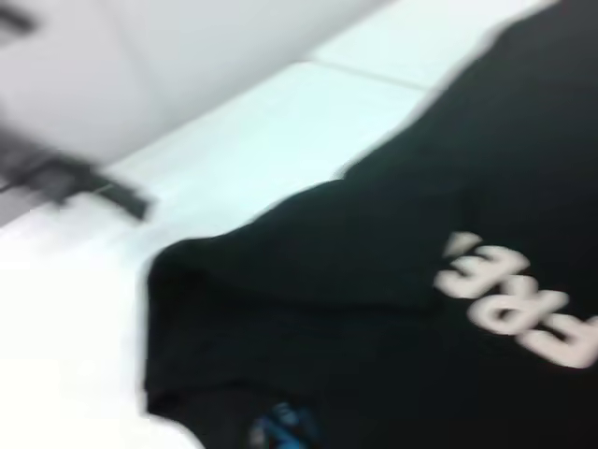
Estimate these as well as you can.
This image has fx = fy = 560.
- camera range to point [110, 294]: 518 mm
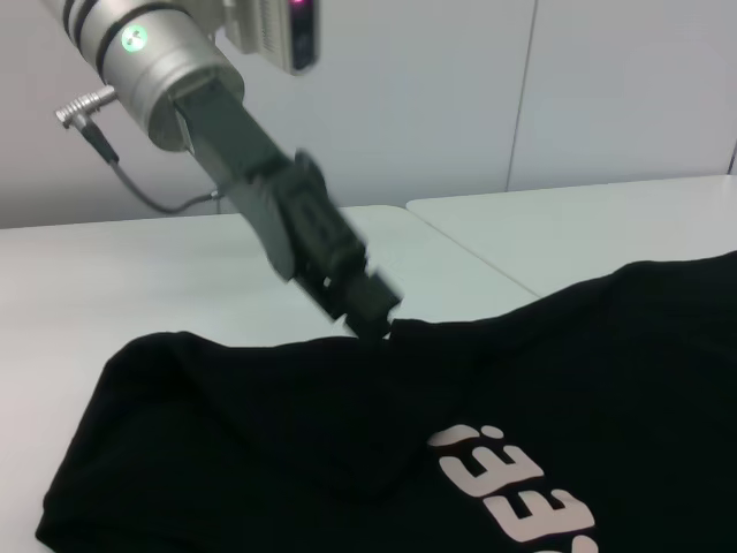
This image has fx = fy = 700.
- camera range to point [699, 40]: 988 mm
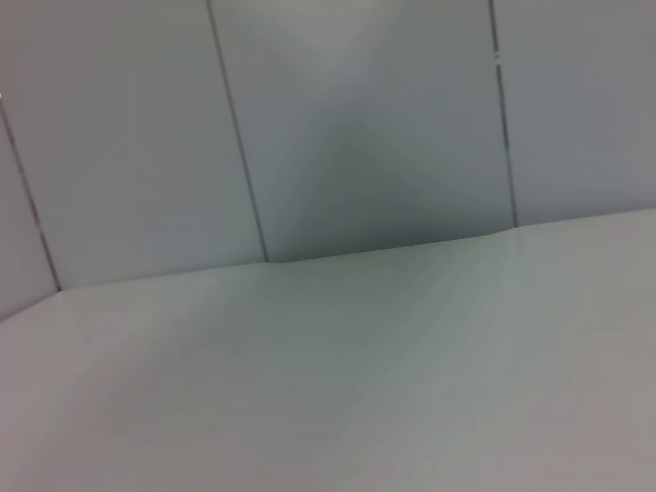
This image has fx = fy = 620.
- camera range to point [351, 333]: 628 mm
